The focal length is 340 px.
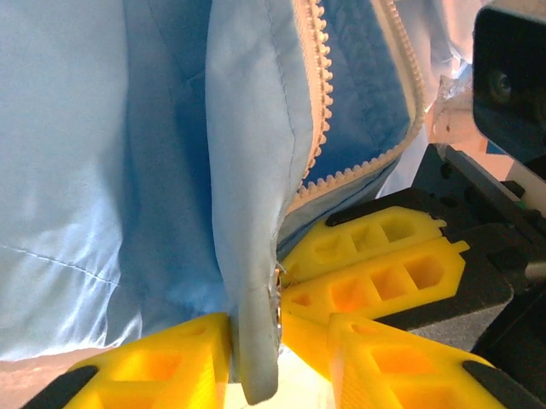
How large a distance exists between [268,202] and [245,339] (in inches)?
1.39

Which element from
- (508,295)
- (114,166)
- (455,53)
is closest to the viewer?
(508,295)

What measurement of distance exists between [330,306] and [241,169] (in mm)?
47

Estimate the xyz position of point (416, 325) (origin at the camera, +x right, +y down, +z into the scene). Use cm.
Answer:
(3.7, 3.1, 8.6)

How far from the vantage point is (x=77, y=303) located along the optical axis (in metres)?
0.113

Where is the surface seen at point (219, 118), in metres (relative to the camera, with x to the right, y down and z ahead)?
(-0.014, -0.023, 0.090)

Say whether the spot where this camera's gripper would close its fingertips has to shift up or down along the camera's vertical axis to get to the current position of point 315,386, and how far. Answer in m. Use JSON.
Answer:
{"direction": "down", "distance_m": 0.158}

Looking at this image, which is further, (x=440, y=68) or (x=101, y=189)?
(x=440, y=68)

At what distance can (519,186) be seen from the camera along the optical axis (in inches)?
4.75

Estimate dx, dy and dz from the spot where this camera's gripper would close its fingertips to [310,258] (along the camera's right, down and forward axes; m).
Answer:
(0.010, -0.017, 0.017)

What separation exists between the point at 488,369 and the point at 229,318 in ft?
0.191

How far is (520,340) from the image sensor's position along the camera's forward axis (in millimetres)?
105

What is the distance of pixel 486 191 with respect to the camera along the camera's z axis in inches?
4.54

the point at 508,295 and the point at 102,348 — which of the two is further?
the point at 102,348

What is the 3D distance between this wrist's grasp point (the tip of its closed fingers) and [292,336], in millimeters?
12

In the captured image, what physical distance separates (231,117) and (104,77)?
0.051 meters

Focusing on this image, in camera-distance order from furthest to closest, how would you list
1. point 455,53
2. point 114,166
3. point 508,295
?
point 455,53 → point 114,166 → point 508,295

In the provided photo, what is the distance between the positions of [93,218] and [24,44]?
54 mm

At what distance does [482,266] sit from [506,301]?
0.011 meters

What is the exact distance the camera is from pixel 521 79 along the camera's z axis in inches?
3.37

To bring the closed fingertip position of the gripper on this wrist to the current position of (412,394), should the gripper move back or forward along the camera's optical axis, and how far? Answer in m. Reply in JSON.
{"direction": "back", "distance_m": 0.034}

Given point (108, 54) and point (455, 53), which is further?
point (455, 53)

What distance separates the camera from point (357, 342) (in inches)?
2.82

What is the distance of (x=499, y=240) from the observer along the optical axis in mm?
97

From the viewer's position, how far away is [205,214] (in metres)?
0.147

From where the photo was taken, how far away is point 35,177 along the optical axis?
0.098 m

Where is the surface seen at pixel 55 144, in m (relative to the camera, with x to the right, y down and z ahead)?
(-0.066, -0.018, 0.101)
